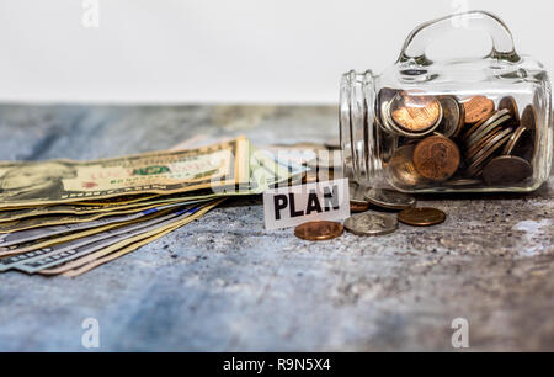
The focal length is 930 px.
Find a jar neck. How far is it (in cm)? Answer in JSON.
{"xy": [358, 127], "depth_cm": 39.3}
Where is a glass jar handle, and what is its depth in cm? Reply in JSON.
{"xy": [465, 22], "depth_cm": 38.2}
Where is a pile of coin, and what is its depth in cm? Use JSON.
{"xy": [457, 141], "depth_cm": 37.0}
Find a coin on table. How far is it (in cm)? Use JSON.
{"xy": [371, 224], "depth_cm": 36.7}
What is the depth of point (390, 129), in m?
0.374
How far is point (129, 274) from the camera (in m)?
0.343
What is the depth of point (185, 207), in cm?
39.7
